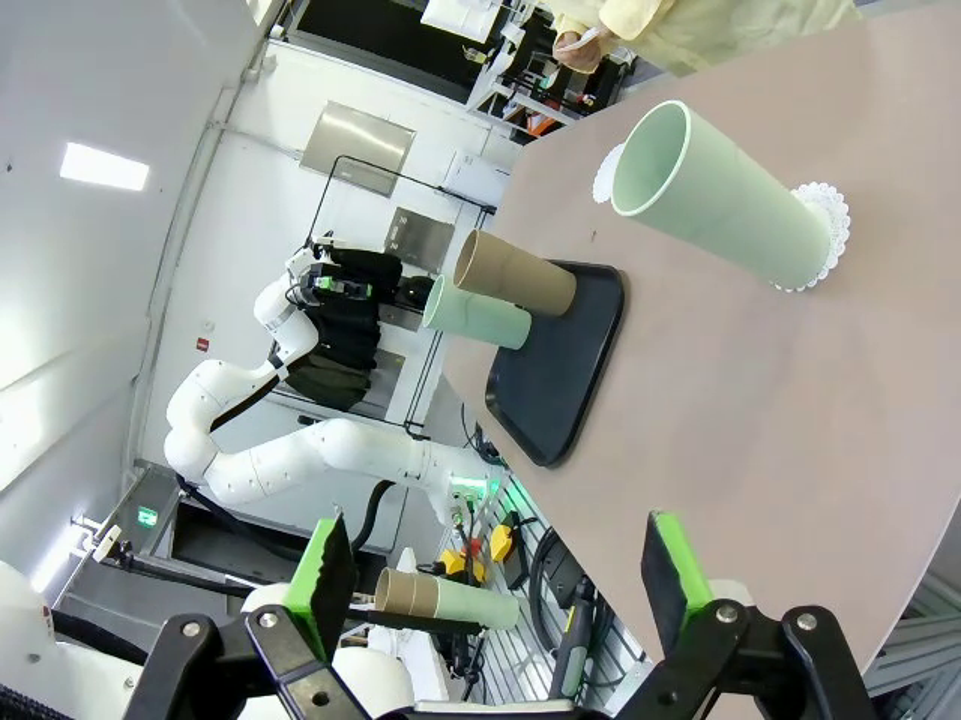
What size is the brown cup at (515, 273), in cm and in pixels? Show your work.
True size ≈ 16.9 cm
Opposite edges: (460, 256), (574, 293)
Apparent size = √((574 − 460)² + (293 − 256)²) = 120 px
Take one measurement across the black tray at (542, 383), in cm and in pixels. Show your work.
True size ≈ 26.6 cm
Opposite edges: (518, 444), (588, 264)
Apparent size = √((588 − 518)² + (444 − 264)²) = 193 px
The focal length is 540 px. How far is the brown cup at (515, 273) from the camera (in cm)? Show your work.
Distance = focal length × true size ÷ apparent size = 540 × 16.9 ÷ 120 = 76.0 cm
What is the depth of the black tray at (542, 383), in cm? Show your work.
Distance = focal length × true size ÷ apparent size = 540 × 26.6 ÷ 193 = 74.4 cm
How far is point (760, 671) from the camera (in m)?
0.090
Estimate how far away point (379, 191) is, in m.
4.241
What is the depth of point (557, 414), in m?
0.691
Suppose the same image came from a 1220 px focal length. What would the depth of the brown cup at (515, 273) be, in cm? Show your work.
Distance = focal length × true size ÷ apparent size = 1220 × 16.9 ÷ 120 = 171.8 cm
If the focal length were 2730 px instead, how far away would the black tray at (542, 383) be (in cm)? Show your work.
Distance = focal length × true size ÷ apparent size = 2730 × 26.6 ÷ 193 = 376.3 cm
